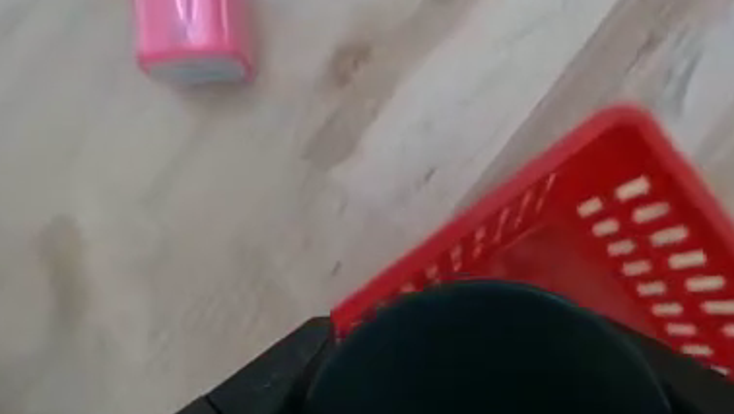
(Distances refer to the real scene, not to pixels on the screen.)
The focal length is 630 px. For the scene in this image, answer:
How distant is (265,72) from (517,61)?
0.075m

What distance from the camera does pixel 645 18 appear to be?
7.30 inches

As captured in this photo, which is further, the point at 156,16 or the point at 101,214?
the point at 101,214

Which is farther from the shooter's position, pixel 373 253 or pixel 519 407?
pixel 373 253

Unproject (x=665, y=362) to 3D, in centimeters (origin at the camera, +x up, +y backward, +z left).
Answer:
(-2.1, -8.3, -4.1)

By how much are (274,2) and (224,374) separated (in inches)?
4.39

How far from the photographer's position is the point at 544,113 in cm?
18.5

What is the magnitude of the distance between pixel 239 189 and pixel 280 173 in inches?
0.51

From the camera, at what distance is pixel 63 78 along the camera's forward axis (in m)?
0.196

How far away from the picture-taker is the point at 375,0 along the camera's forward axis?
19.1cm

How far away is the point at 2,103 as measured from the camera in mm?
196

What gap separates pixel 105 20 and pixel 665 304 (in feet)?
0.592

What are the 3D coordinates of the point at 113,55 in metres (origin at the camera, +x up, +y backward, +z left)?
(0.046, -0.195, 0.076)

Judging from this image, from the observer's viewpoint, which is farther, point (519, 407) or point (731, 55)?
point (731, 55)

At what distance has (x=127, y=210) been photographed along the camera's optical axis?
190mm

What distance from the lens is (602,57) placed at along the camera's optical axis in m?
0.185

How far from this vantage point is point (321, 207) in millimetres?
187
